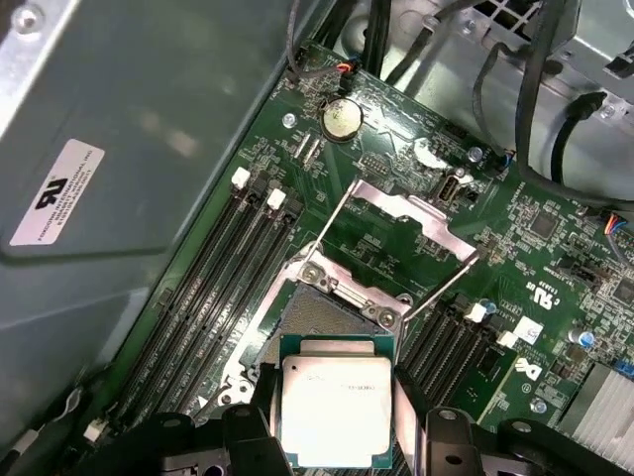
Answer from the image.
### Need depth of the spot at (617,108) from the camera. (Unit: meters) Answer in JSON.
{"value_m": 0.220}

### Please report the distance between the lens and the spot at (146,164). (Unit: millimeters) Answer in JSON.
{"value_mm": 133}

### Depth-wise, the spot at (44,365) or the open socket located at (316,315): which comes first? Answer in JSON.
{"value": "spot at (44,365)"}

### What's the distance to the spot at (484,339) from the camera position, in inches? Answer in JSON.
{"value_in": 8.0}

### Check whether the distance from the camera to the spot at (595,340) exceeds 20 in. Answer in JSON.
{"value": false}

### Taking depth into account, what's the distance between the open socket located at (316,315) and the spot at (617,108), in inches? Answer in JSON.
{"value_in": 8.1}

